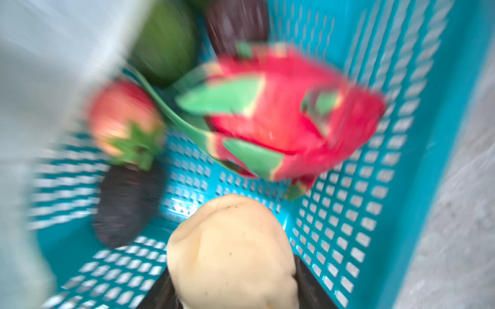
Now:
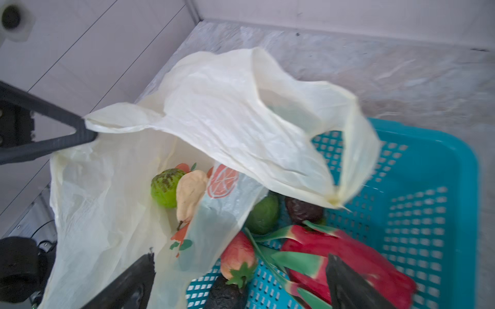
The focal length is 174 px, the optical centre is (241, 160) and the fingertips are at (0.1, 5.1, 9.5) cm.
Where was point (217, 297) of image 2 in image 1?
[110, 188]
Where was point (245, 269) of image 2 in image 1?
[139, 135]
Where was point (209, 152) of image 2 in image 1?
out of view
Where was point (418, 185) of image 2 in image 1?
out of view
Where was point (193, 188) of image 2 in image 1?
out of view
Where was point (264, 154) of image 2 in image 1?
out of view
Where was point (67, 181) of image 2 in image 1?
out of view
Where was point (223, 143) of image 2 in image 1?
out of view
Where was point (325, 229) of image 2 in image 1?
[268, 45]
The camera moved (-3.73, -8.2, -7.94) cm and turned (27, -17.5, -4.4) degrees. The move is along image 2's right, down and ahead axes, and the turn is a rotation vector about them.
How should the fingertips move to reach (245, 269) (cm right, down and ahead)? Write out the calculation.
Match in image 1: (139, 135)
Lens distortion: small, but non-square pixels can throw off triangulation
Estimated depth: about 22.5 cm
Right of the camera: about 0.5 cm
Down from the camera: about 13.2 cm
From the fingertips = (right, down, depth) - fingertips = (0.5, 13.2, 22.5) - (0.1, 5.1, 9.5) = (0.4, 8.1, 13.0) cm
Between the fingers? no
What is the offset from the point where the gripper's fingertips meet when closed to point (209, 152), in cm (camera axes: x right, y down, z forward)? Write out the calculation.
Match in image 1: out of view, so can't triangulate
Estimated depth: about 14.0 cm
Right of the camera = (x - centre x) * depth / focal length = (209 - 241) * 14.0 / 174 = -2.6 cm
Down from the camera = (y - centre y) * depth / focal length = (152 - 160) * 14.0 / 174 = -0.6 cm
From the fingertips = (right, down, depth) - fingertips = (-2.6, -0.6, 14.0) - (0.1, 5.1, 9.5) = (-2.7, -5.7, 4.5) cm
Between the fingers? no
